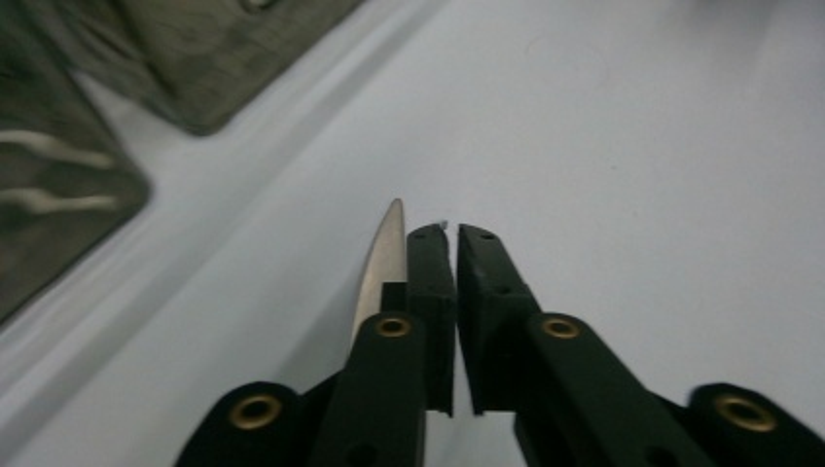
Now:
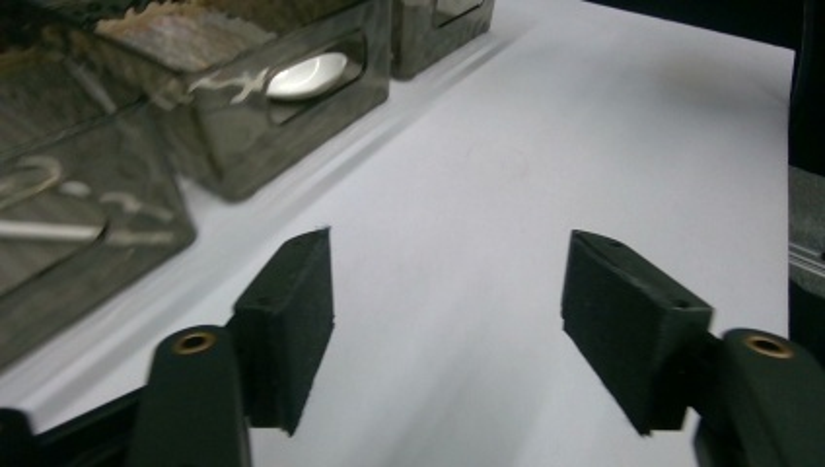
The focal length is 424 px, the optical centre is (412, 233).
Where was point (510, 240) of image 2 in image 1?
[601, 180]
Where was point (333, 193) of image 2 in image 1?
[347, 115]
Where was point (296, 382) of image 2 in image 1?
on the gripper
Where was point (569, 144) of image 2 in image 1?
[660, 34]
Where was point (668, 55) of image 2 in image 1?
out of view
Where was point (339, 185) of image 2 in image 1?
[354, 102]
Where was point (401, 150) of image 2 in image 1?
[436, 46]
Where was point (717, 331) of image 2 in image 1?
out of view
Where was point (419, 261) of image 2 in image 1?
[481, 218]
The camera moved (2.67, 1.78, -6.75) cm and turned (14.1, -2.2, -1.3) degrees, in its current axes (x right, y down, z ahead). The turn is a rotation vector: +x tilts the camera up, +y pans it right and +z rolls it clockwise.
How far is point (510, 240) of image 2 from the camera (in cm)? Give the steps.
In image 1: (601, 180)
Lens distortion: small
Corrected for the turn = (601, 180) rotated by (-14.1, 2.2, 1.3) degrees = (621, 289)
Disparity in x = 621 − 510 = 111 px
Pixels from centre = 621 − 412 = 209 px
Depth = (focal length × move right − pixels from centre × move ahead) / disparity = (424 × 2.67 − 209 × (-6.75)) / 111 = (1132.08 − (-1410.75)) / 111 = 2542.83 / 111 = 22.9 cm
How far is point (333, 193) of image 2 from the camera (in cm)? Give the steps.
In image 1: (347, 115)
Lens distortion: small
Corrected for the turn = (347, 115) rotated by (-14.1, 2.2, 1.3) degrees = (367, 221)
Disparity in x = 367 − 333 = 34 px
Pixels from centre = 367 − 412 = -45 px
Depth = (focal length × move right − pixels from centre × move ahead) / disparity = (424 × 2.67 − (-45) × (-6.75)) / 34 = (1132.08 − 303.75) / 34 = 828.33 / 34 = 24.4 cm
